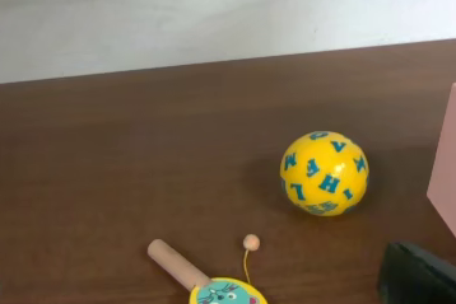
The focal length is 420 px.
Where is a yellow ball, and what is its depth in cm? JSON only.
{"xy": [322, 169], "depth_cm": 31.4}
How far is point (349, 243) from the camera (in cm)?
31.2
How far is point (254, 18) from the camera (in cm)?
61.1
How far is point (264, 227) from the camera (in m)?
0.338
